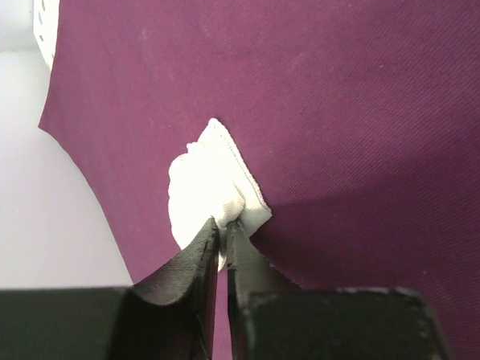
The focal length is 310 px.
Lateral shift needed to align the end effector with the cloth seen at <348, 84>?
Right 4 cm
how far away is the cloth seen at <348, 84> from the camera in this shot
8 cm
